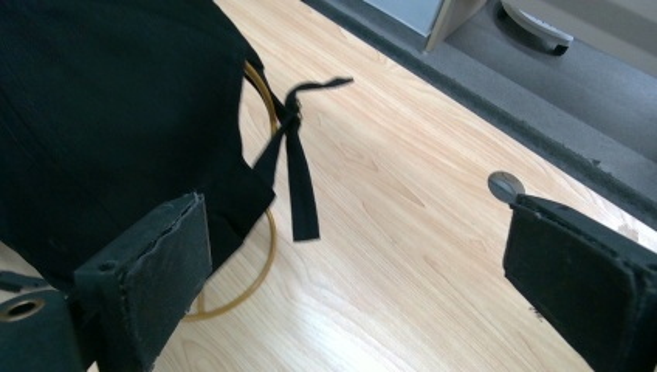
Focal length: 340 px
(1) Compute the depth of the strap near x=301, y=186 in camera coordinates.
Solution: 20.5 cm
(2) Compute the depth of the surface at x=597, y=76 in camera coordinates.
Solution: 156.5 cm
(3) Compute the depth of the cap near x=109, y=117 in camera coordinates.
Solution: 13.9 cm
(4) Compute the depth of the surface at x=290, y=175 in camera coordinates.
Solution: 20.7 cm
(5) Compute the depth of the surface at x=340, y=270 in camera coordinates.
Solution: 35.1 cm
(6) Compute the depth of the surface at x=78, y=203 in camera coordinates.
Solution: 14.0 cm
